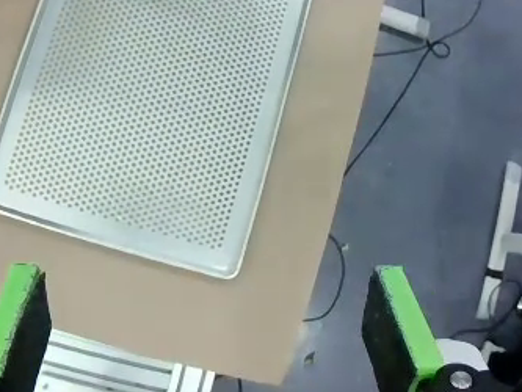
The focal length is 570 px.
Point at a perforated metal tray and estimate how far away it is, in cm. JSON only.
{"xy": [149, 74], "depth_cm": 64.7}
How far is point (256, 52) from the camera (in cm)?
66.6
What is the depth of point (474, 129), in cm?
165.9
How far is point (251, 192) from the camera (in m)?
0.643
